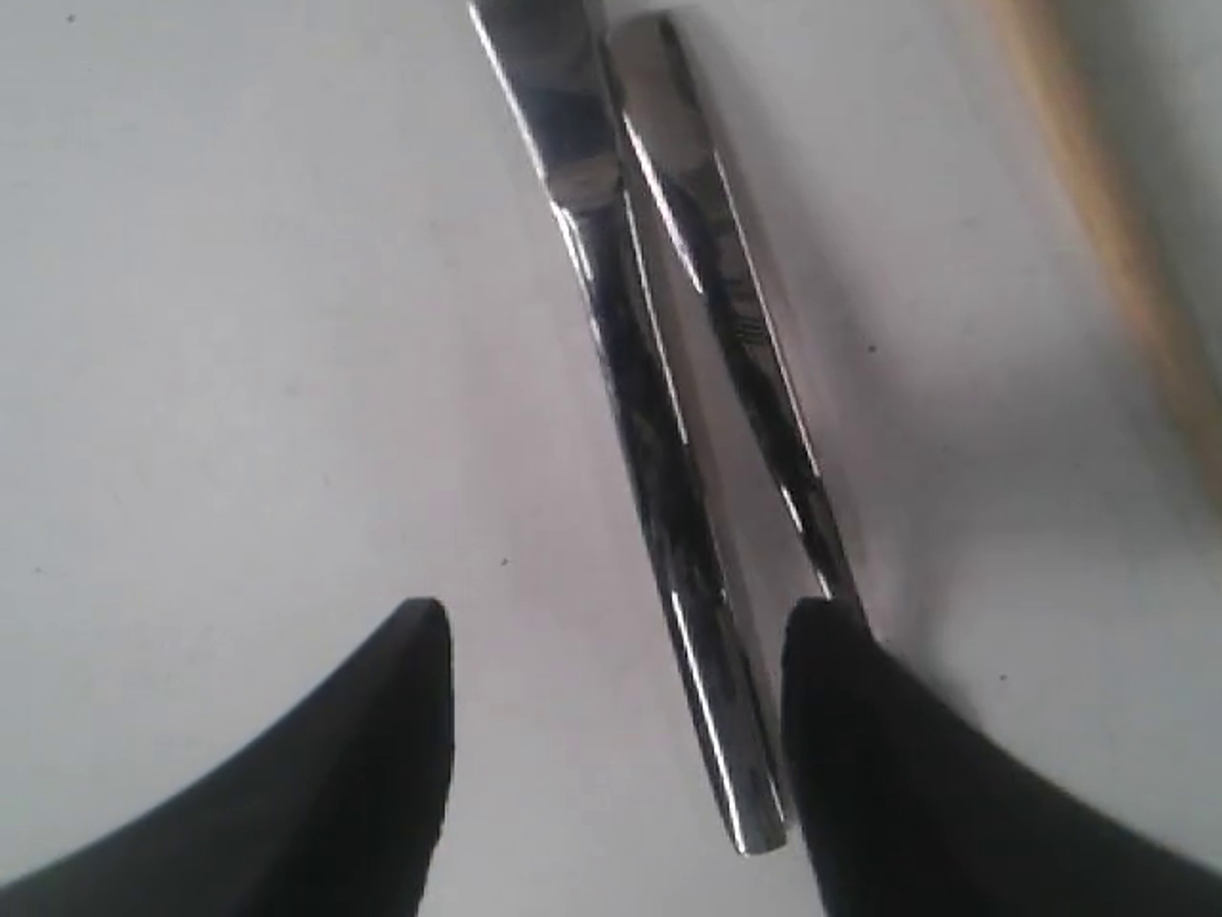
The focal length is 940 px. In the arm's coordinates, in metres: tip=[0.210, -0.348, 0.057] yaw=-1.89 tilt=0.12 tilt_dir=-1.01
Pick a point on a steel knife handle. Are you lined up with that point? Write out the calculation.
Steel knife handle: pixel (640, 421)
Where the gripper would land: (606, 583)
Error right in the picture ≈ 0.005 m
Error up in the picture ≈ 0.026 m
Picture right, in the arm's axes = (cos(yaw), sin(yaw)) = (cos(-1.89), sin(-1.89)) = (-0.314, -0.949)
Picture up, in the arm's axes = (-sin(yaw), cos(yaw)) = (0.949, -0.314)
Move = error right × picture right + error up × picture up = 0.005 × (-0.314, -0.949) + 0.026 × (0.949, -0.314) = (0.023, -0.013) m
New position = tip + move = (0.210, -0.348) + (0.023, -0.013) = (0.233, -0.361) m
Distance to move = √(0.023² + (-0.013)²) = 0.026 m
Lined up (within 0.02 m)? 0.026 ≥ 0.02, so no
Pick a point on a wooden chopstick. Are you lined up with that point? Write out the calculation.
Wooden chopstick: pixel (1125, 249)
Where the gripper would land: (606, 583)
Error right in the picture ≈ 0.072 m
Error up in the picture ≈ 0.050 m
Picture right, in the arm's axes = (cos(yaw), sin(yaw)) = (cos(-1.89), sin(-1.89)) = (-0.314, -0.949)
Picture up, in the arm's axes = (-sin(yaw), cos(yaw)) = (0.949, -0.314)
Move = error right × picture right + error up × picture up = 0.072 × (-0.314, -0.949) + 0.050 × (0.949, -0.314) = (0.025, -0.084) m
New position = tip + move = (0.210, -0.348) + (0.025, -0.084) = (0.235, -0.432) m
Distance to move = √(0.025² + (-0.084)²) = 0.088 m
Lined up (within 0.02 m)? 0.088 ≥ 0.02, so no
